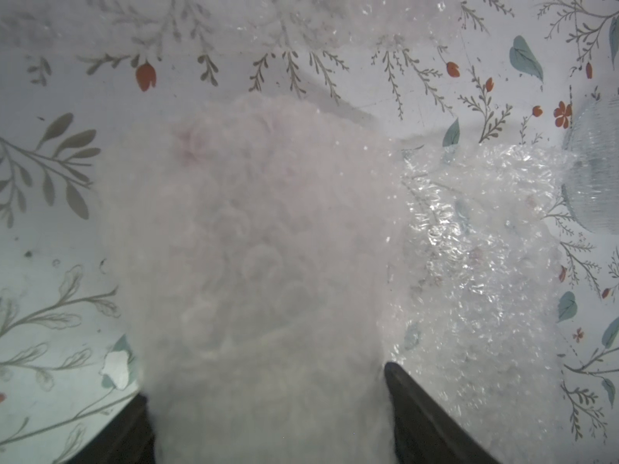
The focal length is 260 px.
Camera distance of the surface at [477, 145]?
About 0.155 meters.
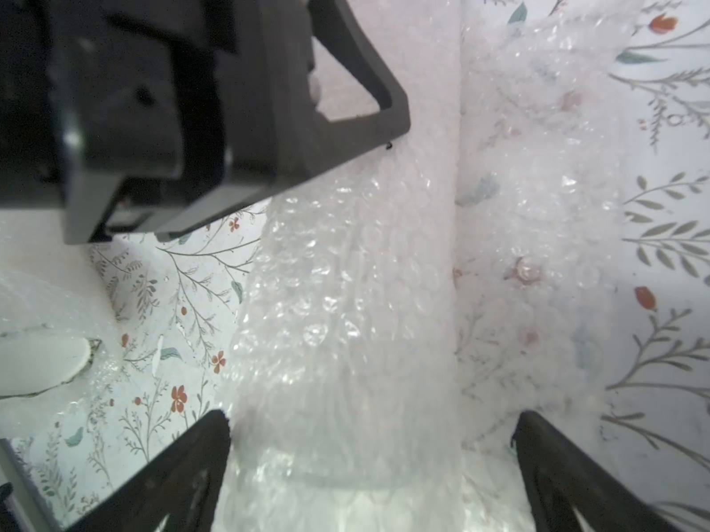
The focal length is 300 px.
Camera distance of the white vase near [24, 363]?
About 0.258 meters.
